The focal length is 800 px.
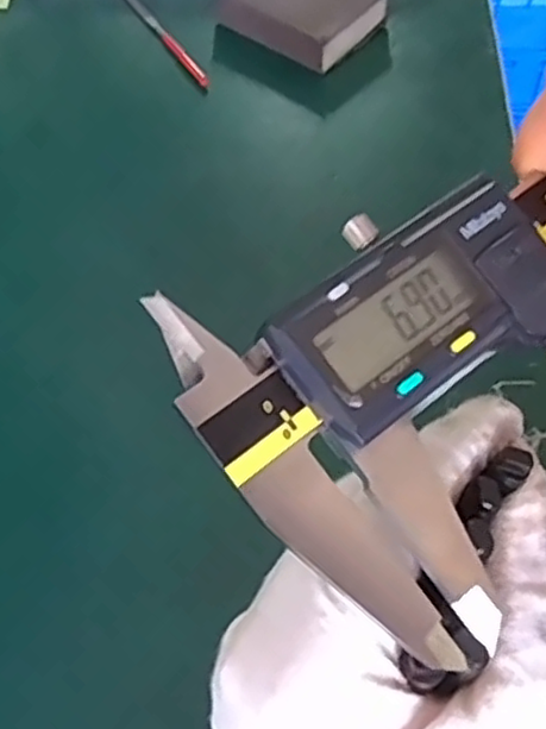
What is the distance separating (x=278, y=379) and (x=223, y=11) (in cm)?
45.9

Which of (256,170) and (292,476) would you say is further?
(256,170)

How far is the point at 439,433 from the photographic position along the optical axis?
0.176 m

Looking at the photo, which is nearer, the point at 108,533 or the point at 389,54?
the point at 389,54

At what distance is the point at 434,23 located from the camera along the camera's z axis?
0.545 meters

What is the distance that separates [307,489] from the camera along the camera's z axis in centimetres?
14.4

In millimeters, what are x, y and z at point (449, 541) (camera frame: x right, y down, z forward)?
(32, 32, 147)

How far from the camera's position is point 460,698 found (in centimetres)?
15.0

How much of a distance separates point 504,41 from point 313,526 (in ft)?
4.047

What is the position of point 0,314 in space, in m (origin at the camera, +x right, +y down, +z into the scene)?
(-0.255, -0.047, 0.758)

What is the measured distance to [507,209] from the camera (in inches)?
6.27

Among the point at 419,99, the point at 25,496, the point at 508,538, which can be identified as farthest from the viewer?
the point at 25,496

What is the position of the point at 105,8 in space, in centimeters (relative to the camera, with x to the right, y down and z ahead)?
(-12.6, -26.8, 60.7)

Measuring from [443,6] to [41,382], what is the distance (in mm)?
488

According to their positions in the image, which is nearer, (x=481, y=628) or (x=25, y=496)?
(x=481, y=628)

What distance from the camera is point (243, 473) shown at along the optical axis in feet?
0.464

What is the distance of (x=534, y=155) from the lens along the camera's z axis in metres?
0.171

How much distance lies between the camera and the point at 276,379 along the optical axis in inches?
5.83

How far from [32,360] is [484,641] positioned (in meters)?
0.688

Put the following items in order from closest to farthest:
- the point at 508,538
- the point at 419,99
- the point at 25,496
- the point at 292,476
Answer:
the point at 292,476 < the point at 508,538 < the point at 419,99 < the point at 25,496

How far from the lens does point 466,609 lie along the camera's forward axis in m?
0.146

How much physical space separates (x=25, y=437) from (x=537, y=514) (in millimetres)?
649

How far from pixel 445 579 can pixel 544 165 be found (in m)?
0.090
